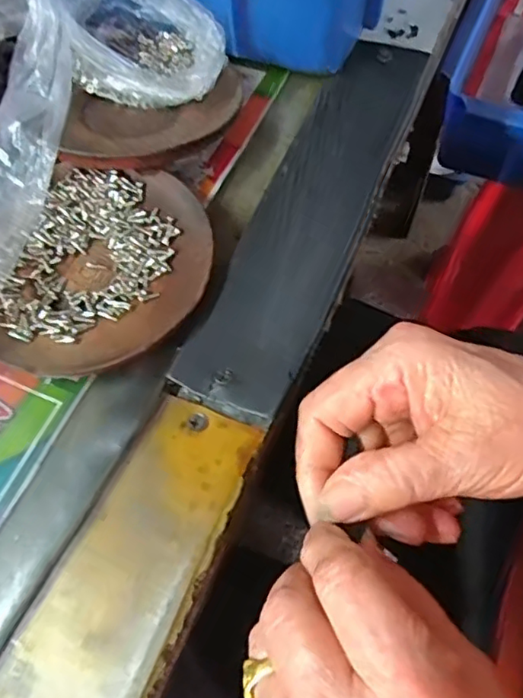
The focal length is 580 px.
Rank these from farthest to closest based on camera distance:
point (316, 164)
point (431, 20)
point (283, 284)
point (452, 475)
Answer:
point (431, 20) → point (316, 164) → point (283, 284) → point (452, 475)

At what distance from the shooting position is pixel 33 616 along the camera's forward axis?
207 mm

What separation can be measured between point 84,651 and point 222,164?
0.23m

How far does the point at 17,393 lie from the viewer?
9.75 inches

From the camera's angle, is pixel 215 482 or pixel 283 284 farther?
pixel 283 284

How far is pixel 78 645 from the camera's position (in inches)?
7.98

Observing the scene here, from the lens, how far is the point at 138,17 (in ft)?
1.04

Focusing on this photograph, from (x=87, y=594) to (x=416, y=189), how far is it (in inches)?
38.04

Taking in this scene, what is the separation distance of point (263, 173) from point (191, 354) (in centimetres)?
11.5

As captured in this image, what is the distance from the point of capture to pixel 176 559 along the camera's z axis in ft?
0.71

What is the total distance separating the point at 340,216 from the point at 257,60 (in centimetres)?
11.0

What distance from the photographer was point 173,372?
240 millimetres

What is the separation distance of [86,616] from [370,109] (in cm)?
26.9

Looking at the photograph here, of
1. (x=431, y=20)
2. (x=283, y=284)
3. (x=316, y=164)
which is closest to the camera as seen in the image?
(x=283, y=284)

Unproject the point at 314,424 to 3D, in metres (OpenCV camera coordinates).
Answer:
(0.020, 0.028, 0.216)

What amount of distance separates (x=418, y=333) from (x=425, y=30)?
234 millimetres

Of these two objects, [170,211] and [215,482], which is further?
[170,211]

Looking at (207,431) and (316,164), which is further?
(316,164)

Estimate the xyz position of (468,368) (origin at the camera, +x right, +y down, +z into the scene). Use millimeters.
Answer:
(72, 7, 204)

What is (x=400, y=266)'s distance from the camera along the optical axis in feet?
3.41

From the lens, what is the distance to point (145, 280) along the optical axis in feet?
0.85

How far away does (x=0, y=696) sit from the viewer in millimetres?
197

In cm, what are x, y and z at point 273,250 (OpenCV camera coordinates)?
(0.5, -4.5, 26.5)
